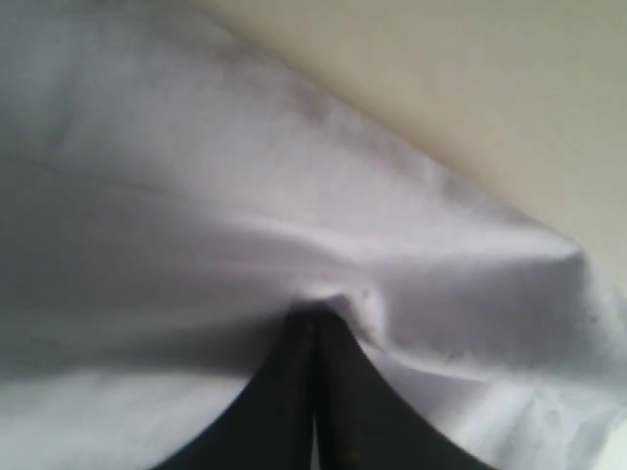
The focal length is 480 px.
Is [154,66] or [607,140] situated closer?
[154,66]

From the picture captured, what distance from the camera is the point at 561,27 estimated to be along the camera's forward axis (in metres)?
0.114

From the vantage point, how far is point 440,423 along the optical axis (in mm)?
134

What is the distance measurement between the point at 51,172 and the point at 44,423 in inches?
2.26

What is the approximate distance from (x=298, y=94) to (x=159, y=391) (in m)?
0.075

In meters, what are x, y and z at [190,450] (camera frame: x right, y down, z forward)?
(-0.016, 0.031, 0.065)

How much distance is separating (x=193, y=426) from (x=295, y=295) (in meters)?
0.041

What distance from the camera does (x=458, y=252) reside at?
12.4 centimetres

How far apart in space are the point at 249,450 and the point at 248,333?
0.051 m

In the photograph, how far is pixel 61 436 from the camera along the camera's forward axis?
0.112m

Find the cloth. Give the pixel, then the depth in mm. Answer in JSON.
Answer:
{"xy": [197, 196], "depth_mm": 107}

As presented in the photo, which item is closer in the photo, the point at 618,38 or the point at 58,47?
the point at 58,47

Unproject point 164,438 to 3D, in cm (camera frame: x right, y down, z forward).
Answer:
(-3.6, 5.3, 11.7)

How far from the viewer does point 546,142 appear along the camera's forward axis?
0.394 feet

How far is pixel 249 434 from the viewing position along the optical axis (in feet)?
0.226

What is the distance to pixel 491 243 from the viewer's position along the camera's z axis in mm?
125

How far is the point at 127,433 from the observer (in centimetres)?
11.5
